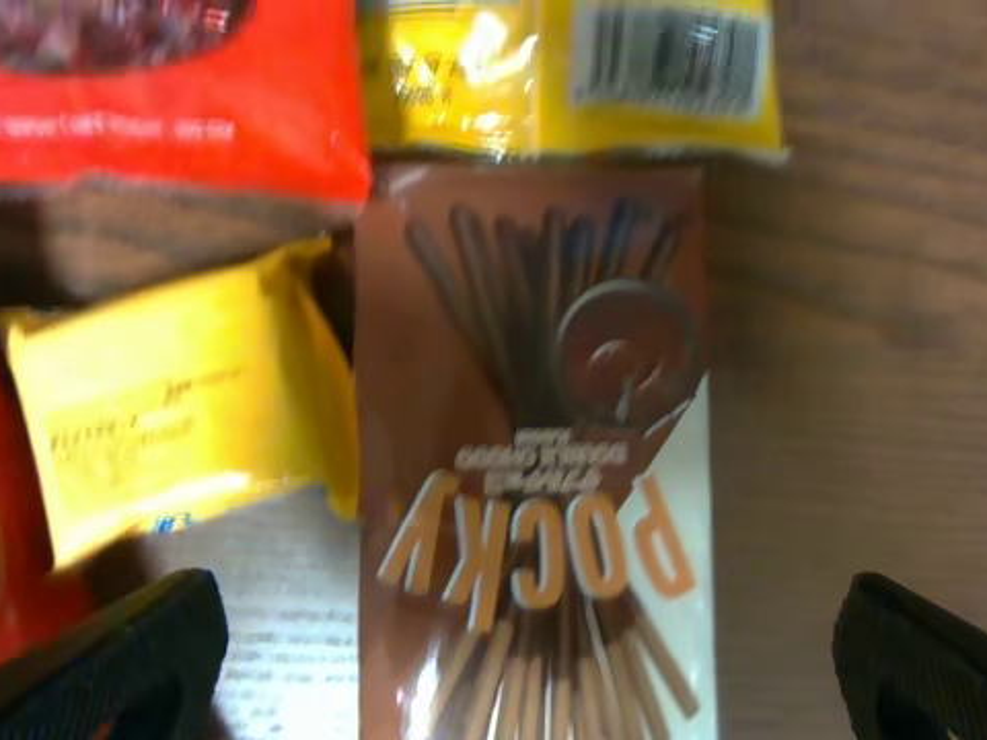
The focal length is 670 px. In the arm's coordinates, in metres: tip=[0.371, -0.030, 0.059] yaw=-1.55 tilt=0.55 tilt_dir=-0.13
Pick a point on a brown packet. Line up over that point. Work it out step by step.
Brown packet: pixel (535, 543)
Spot straight below the gripper: (502, 554)
Offset right in the image: about 0.006 m
Offset up in the image: about 0.002 m
Image right, in the arm's axes = (cos(yaw), sin(yaw)) = (cos(-1.55), sin(-1.55)) = (0.021, -1.000)
Image up, in the arm's axes = (-sin(yaw), cos(yaw)) = (1.000, 0.021)
Move = offset right * image right + offset up * image up = 0.006 * (0.021, -1.000) + 0.002 * (1.000, 0.021) = (0.002, -0.006) m
Goal = tip + move = (0.371, -0.030) + (0.002, -0.006) = (0.373, -0.036) m
Length of the move = sqrt(0.002^2 + (-0.006)^2) = 0.006 m
Lined up before moving (within 0.02 m)? 0.006 < 0.02, so yes
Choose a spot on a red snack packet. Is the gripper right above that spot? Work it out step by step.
Red snack packet: pixel (179, 91)
Spot straight below the gripper: (502, 554)
Offset right in the image: about -0.064 m
Offset up in the image: about 0.090 m
Image right, in the arm's axes = (cos(yaw), sin(yaw)) = (cos(-1.55), sin(-1.55)) = (0.021, -1.000)
Image up, in the arm's axes = (-sin(yaw), cos(yaw)) = (1.000, 0.021)
Move = offset right * image right + offset up * image up = -0.064 * (0.021, -1.000) + 0.090 * (1.000, 0.021) = (0.089, 0.066) m
Goal = tip + move = (0.371, -0.030) + (0.089, 0.066) = (0.460, 0.036) m
Length of the move = sqrt(0.089^2 + 0.066^2) = 0.111 m
Lined up (within 0.02 m)? 0.111 >= 0.02, so no
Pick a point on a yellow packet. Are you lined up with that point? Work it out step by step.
Yellow packet: pixel (188, 397)
Spot straight below the gripper: (502, 554)
Offset right in the image: about -0.064 m
Offset up in the image: about 0.031 m
Image right, in the arm's axes = (cos(yaw), sin(yaw)) = (cos(-1.55), sin(-1.55)) = (0.021, -1.000)
Image up, in the arm's axes = (-sin(yaw), cos(yaw)) = (1.000, 0.021)
Move = offset right * image right + offset up * image up = -0.064 * (0.021, -1.000) + 0.031 * (1.000, 0.021) = (0.030, 0.065) m
Goal = tip + move = (0.371, -0.030) + (0.030, 0.065) = (0.401, 0.035) m
Length of the move = sqrt(0.030^2 + 0.065^2) = 0.072 m
Lined up (within 0.02 m)? 0.072 >= 0.02, so no
